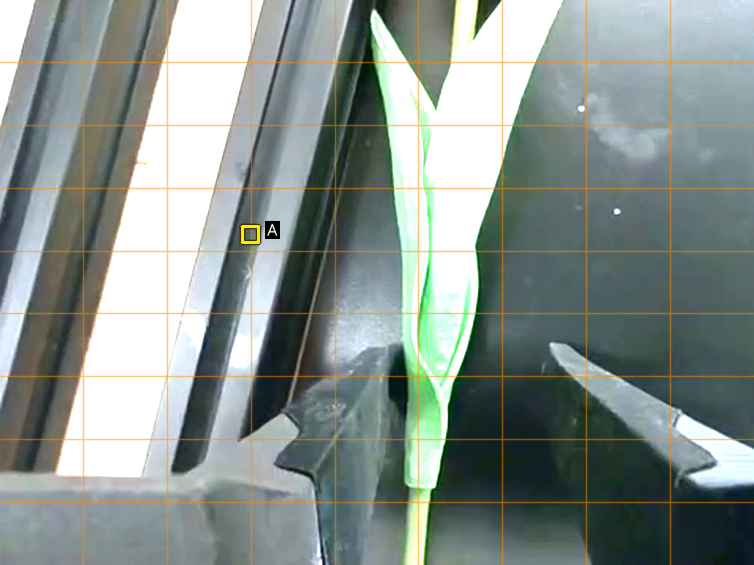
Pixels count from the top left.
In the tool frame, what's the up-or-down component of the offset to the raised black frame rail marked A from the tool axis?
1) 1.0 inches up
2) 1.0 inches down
1
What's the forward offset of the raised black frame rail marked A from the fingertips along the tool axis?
1.0 inches
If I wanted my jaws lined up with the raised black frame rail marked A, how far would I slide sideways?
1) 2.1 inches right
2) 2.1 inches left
2
